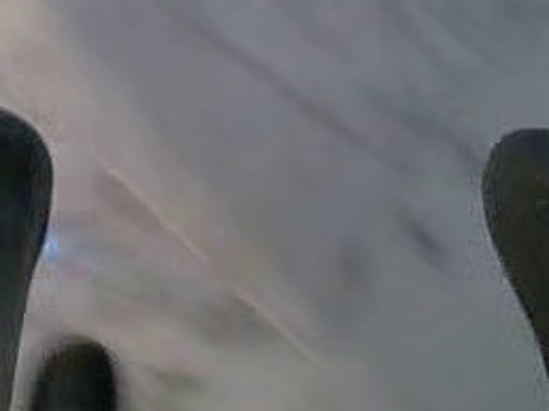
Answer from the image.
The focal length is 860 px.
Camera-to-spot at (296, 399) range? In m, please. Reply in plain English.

Along the camera's viewing axis, the spot at (296, 399) is 0.658 m out.

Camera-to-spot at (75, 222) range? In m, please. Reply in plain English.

Along the camera's viewing axis, the spot at (75, 222) is 0.627 m out.

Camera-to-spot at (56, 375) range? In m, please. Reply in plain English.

Along the camera's viewing axis, the spot at (56, 375) is 0.622 m out.

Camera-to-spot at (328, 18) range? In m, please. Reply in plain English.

Along the camera's viewing axis, the spot at (328, 18) is 0.653 m out.

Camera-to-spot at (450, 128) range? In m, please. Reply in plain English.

Along the camera's viewing axis, the spot at (450, 128) is 0.676 m out.

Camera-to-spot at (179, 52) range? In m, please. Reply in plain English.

Along the camera's viewing axis, the spot at (179, 52) is 0.634 m out.

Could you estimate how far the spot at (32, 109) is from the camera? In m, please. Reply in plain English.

In this image, the depth of the spot at (32, 109) is roughly 0.618 m.

